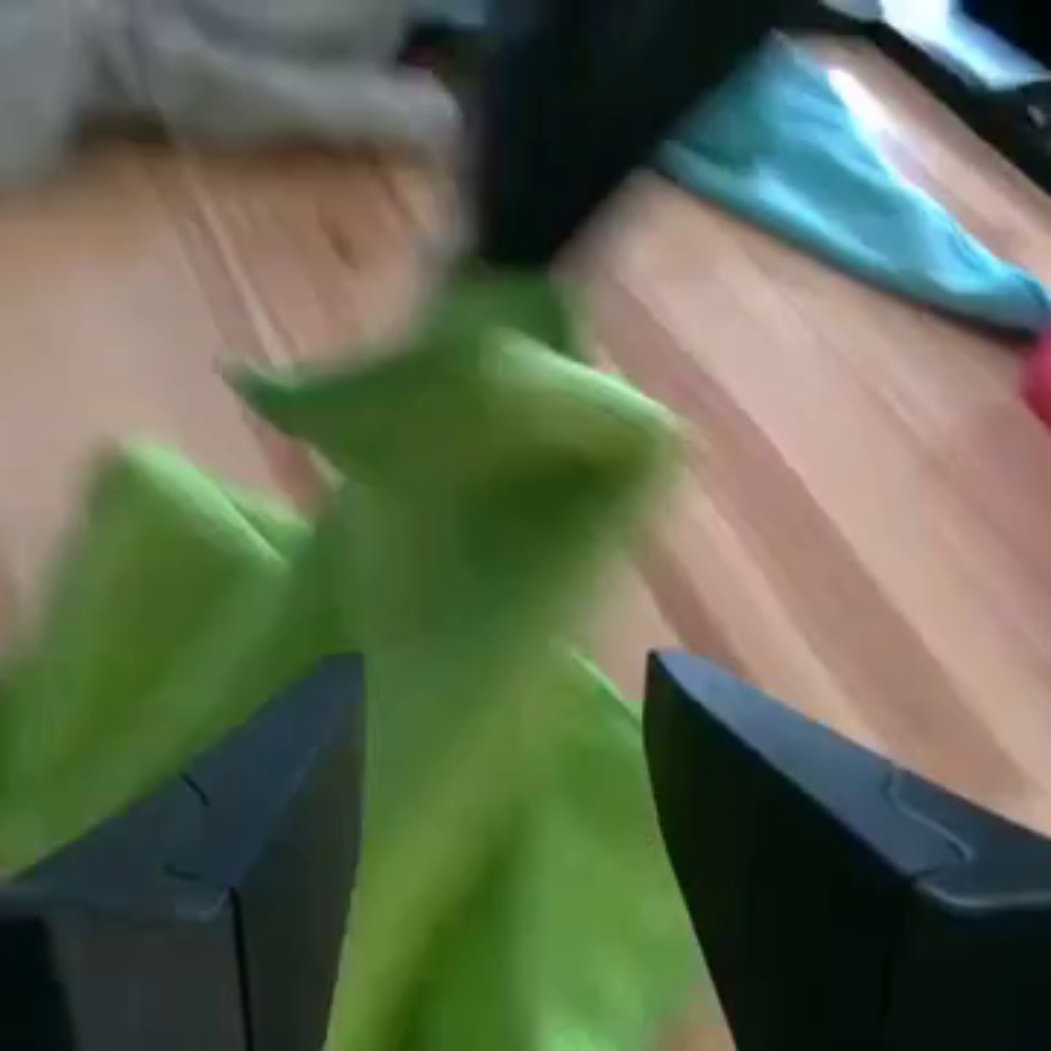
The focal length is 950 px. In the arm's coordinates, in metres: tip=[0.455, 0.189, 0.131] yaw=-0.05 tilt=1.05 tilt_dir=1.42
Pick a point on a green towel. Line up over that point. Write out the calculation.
Green towel: at (164, 599)
Spot straight below the gripper: (362, 986)
Gap right in the picture ~ -0.055 m
Gap up in the picture ~ 0.069 m
Picture right, in the arm's axes = (cos(yaw), sin(yaw)) = (cos(-0.05), sin(-0.05)) = (0.999, -0.050)
Picture up, in the arm's axes = (-sin(yaw), cos(yaw)) = (0.050, 0.999)
Move = gap right * picture right + gap up * picture up = -0.055 * (0.999, -0.050) + 0.069 * (0.050, 0.999) = (-0.051, 0.072) m
Target = tip + move = (0.455, 0.189) + (-0.051, 0.072) = (0.404, 0.261) m
Length of the move = sqrt((-0.051)**2 + 0.072**2) = 0.088 m
Already lined up (within 0.02 m)? 0.088 >= 0.02, so no
